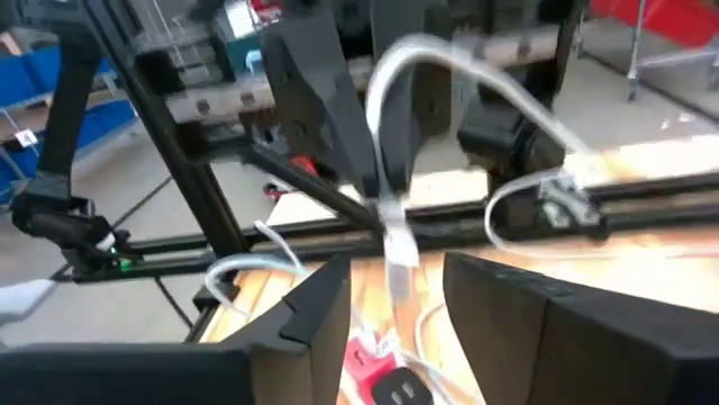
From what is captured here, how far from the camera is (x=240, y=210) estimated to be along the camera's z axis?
2.173 meters

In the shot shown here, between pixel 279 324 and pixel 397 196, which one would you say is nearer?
pixel 279 324

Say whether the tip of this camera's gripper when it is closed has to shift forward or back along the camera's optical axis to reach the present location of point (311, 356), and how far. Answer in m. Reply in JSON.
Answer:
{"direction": "back", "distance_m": 0.053}

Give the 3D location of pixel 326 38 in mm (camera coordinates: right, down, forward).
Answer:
(-12, -59, 130)

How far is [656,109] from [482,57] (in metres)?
2.578

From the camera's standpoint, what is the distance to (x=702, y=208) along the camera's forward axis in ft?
1.217

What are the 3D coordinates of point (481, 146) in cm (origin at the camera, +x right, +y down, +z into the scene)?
(12.3, -5.8, 36.8)

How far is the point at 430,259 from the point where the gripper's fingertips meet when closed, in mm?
326

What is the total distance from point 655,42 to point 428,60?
3188 mm

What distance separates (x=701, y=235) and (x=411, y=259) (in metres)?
0.411

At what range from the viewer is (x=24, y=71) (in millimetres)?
2784

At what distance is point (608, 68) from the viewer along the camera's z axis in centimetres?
277.9

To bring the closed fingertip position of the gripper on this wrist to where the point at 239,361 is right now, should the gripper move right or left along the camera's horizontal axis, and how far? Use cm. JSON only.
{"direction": "left", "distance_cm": 2.2}

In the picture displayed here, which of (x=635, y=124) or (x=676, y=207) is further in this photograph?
(x=635, y=124)

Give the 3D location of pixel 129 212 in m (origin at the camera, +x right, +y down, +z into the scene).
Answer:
(-1.628, 0.053, 2.563)

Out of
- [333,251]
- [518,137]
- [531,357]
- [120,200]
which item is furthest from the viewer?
[120,200]

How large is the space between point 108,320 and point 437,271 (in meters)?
1.833

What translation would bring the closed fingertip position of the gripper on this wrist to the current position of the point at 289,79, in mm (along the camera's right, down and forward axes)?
(-39, -68, 35)

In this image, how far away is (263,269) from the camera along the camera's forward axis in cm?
48.5

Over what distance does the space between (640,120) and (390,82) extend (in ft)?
8.224

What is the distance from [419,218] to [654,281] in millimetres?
244

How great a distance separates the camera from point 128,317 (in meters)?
1.651

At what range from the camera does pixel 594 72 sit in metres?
2.761

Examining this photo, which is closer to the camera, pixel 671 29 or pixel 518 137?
pixel 518 137

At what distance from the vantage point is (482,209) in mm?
452

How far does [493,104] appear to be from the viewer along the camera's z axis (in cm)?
34.6

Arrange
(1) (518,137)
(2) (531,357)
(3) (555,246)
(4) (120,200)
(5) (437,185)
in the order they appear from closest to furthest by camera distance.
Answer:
1. (2) (531,357)
2. (1) (518,137)
3. (3) (555,246)
4. (5) (437,185)
5. (4) (120,200)
